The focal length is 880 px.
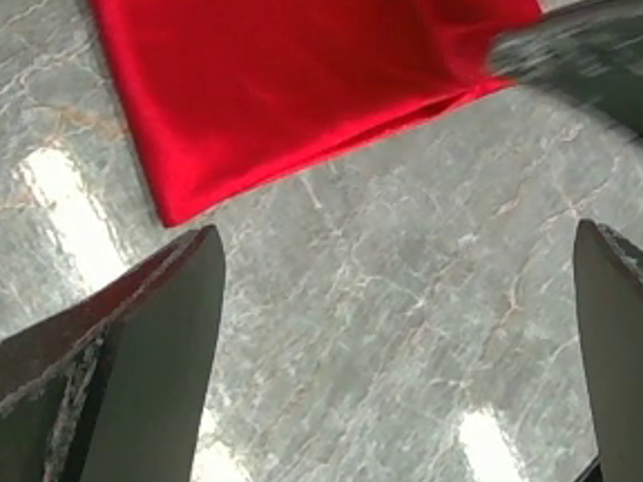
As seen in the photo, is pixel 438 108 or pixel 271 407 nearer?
pixel 271 407

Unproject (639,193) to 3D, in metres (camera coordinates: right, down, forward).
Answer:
(0.198, -0.029, 0.531)

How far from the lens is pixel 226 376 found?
0.379 m

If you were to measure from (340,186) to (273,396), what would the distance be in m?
0.097

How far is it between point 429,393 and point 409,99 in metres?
0.147

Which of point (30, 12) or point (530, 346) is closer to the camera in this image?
point (30, 12)

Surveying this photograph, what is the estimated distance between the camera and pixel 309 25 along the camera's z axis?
0.381m

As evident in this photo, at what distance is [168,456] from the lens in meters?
0.122

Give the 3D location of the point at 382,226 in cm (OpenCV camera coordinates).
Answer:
(3.0, -0.7, 42.0)

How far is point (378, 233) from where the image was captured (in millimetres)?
418

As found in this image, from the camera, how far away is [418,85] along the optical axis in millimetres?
405

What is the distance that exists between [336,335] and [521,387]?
0.425 feet

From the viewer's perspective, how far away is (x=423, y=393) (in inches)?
17.33

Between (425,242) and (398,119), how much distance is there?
0.065 metres

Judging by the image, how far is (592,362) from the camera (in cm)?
13.4

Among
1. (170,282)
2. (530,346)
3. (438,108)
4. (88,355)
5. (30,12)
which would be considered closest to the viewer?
(88,355)

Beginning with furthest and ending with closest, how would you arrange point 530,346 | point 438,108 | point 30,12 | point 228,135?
point 530,346
point 438,108
point 228,135
point 30,12

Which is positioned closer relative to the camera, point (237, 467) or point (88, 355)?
point (88, 355)

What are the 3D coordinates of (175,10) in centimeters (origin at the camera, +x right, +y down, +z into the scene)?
(-5.8, -9.2, 34.7)

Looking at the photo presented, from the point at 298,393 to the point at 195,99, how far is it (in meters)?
0.138

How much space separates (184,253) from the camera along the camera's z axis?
130 millimetres

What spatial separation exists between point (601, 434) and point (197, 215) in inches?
9.95

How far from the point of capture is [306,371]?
1.317 feet
